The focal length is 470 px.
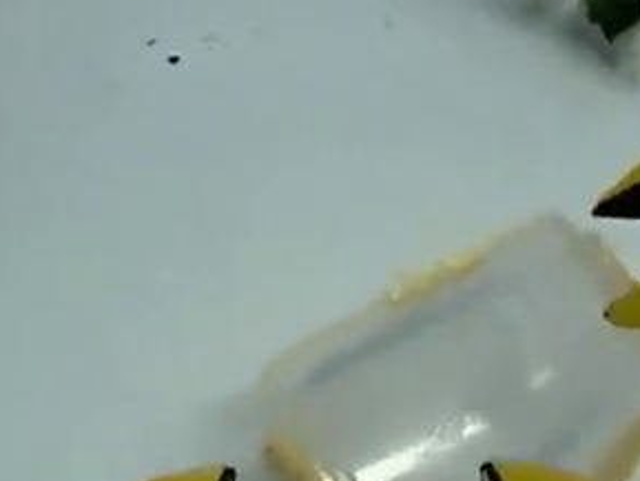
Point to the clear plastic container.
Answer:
[475,382]

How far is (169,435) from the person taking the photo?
19.2cm

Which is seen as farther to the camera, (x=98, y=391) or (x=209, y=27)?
(x=209, y=27)

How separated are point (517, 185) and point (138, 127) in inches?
10.76

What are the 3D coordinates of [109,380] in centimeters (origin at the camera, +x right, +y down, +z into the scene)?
(-10.1, 6.5, 20.1)

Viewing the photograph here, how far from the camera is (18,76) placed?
307 millimetres

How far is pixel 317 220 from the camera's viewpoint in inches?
10.84

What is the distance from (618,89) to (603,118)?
10.6cm

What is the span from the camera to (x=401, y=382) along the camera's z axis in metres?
0.23

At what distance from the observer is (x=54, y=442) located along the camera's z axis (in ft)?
0.58

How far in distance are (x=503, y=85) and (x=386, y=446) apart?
0.35m

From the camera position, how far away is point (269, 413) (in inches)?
8.15

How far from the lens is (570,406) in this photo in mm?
232

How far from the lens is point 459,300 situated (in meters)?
0.26

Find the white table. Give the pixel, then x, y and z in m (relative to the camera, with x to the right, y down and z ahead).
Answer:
[16,202], at (-0.187, -0.024, 0.245)

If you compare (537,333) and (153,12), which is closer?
(537,333)

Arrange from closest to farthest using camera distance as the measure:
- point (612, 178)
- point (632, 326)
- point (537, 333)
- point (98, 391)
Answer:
point (632, 326)
point (98, 391)
point (537, 333)
point (612, 178)

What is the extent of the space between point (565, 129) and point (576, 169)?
0.06 meters

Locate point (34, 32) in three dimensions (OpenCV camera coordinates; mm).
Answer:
(-267, -190, 344)
